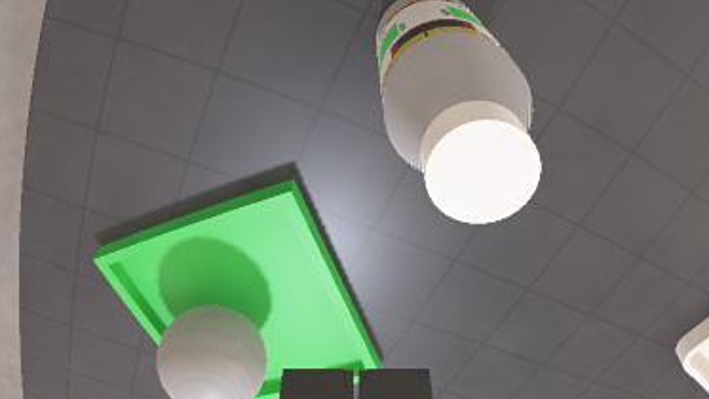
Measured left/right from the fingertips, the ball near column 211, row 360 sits 7.7 cm left.
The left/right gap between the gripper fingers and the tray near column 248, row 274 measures 6.3 cm left.
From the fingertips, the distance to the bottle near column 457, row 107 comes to 7.7 cm.
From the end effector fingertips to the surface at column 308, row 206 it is 20.2 cm.
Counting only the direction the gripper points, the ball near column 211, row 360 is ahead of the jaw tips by 13.2 cm.
